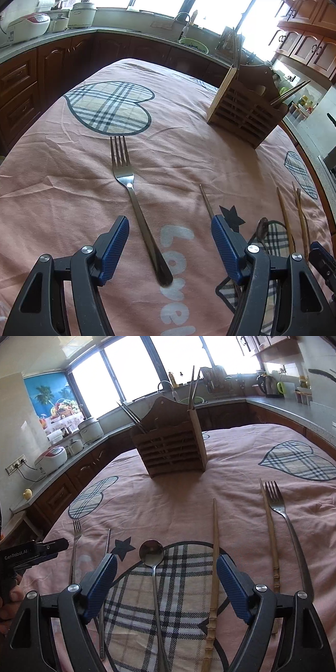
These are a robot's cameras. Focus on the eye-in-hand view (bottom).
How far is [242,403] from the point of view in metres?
0.983

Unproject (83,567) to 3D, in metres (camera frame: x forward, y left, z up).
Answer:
(0.213, 0.134, -0.099)

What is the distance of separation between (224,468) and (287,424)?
49.3cm

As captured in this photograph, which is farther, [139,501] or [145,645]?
[139,501]

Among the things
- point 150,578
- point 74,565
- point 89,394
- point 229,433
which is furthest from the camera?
point 89,394

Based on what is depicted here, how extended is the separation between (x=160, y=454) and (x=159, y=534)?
0.183m

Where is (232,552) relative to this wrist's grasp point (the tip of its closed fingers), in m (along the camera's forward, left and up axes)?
(0.034, -0.072, -0.009)

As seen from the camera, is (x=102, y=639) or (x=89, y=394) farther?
(x=89, y=394)

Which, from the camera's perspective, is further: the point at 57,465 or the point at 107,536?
the point at 57,465

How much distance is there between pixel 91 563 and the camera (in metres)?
0.214

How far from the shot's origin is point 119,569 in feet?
0.630

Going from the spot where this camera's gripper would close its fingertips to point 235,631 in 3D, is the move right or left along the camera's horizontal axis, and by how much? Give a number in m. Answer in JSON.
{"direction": "right", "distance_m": 0.061}

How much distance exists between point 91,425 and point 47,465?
68.1cm

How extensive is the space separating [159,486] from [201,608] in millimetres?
244

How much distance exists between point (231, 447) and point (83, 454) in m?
1.198

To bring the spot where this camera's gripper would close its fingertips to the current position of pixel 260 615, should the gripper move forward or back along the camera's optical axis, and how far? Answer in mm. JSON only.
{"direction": "back", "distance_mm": 77}

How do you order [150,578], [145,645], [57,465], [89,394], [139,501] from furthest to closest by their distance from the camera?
[89,394], [57,465], [139,501], [150,578], [145,645]

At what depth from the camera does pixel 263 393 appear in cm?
99.3

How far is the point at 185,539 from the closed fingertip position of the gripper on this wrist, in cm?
7.5

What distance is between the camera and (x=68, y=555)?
24.6cm

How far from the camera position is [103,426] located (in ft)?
6.220

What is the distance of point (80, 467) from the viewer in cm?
113.8

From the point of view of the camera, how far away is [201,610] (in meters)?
0.124

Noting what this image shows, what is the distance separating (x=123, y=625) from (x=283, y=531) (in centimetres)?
21.0

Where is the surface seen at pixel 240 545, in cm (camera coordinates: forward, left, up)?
(16.3, -8.3, -4.6)

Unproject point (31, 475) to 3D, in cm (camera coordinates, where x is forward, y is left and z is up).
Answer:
(107.1, 128.2, 29.2)

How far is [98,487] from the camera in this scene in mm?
449
